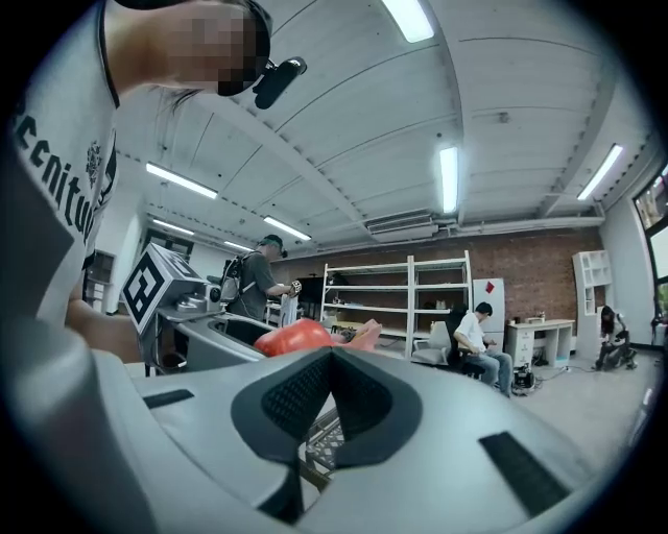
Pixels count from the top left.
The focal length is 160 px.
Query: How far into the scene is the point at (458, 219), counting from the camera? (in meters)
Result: about 2.231 meters
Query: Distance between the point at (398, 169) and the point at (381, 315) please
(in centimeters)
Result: about 253.7 centimeters
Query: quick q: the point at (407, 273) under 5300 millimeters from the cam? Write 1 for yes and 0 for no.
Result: 1
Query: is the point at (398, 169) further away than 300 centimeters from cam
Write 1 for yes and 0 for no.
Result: 0
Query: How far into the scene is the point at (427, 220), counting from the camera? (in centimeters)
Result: about 233.1 centimeters
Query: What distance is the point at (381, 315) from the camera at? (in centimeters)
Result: about 299.0 centimeters
